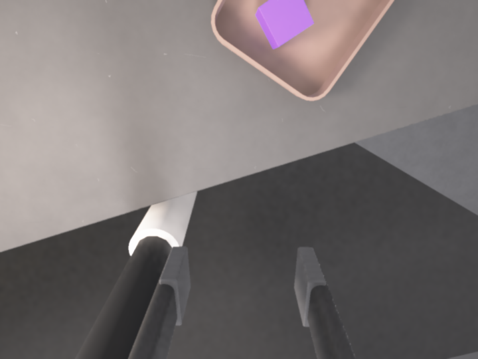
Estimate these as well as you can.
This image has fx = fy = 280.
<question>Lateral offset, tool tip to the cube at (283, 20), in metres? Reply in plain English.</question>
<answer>The sideways correction needed to align the end effector with the cube at (283, 20) is 0.049 m to the right.</answer>
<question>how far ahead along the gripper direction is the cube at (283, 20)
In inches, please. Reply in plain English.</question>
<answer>The forward distance from the fingertips along the approach axis to the cube at (283, 20) is 11.9 in.</answer>
